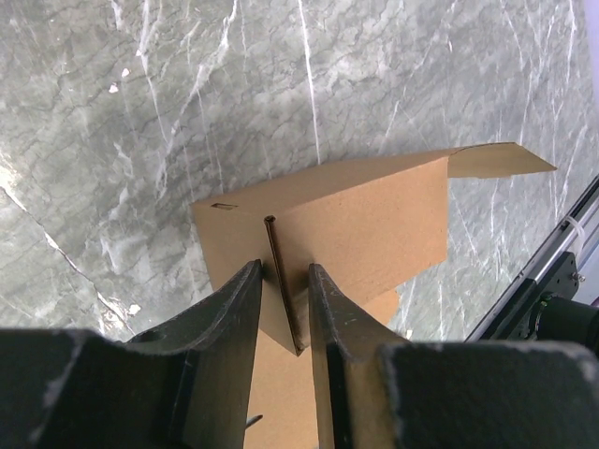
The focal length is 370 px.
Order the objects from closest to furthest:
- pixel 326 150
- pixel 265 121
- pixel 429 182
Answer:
pixel 429 182, pixel 265 121, pixel 326 150

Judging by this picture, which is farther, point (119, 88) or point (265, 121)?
point (265, 121)

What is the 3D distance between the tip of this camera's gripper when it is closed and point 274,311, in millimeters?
18

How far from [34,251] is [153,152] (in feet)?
0.255

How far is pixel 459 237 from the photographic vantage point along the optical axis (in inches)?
14.36

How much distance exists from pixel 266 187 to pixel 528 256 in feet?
1.262

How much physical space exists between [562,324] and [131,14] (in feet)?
1.674

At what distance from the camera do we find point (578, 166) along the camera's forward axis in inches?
19.24

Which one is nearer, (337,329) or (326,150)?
(337,329)

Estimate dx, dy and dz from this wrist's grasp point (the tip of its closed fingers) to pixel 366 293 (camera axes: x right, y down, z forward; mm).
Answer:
(37, 13, 20)

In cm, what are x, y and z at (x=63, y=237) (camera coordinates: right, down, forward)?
(-12.1, 0.5, 18.7)

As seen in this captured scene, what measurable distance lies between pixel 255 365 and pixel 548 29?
46.8 cm

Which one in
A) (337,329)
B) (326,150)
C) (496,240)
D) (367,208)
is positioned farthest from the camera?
(496,240)

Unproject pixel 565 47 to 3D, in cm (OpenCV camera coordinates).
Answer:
(31.6, -21.2, 42.8)

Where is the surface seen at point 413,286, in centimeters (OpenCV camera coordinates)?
(10.6, 5.5, 33.7)

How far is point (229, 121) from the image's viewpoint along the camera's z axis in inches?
8.88

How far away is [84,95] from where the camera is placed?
0.184 m

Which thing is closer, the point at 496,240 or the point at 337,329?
the point at 337,329

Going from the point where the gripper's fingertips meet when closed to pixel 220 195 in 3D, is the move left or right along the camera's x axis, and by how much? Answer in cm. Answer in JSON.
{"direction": "left", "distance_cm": 4.3}

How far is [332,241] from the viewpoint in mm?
152

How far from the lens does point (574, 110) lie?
46.1cm

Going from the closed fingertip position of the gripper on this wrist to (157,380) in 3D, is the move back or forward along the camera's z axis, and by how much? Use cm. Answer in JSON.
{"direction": "back", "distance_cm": 10.1}

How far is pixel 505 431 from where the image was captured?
29mm

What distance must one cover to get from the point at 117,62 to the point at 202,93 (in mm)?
46

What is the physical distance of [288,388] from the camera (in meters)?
0.272

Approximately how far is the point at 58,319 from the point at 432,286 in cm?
30.4

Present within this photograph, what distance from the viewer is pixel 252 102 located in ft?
0.760
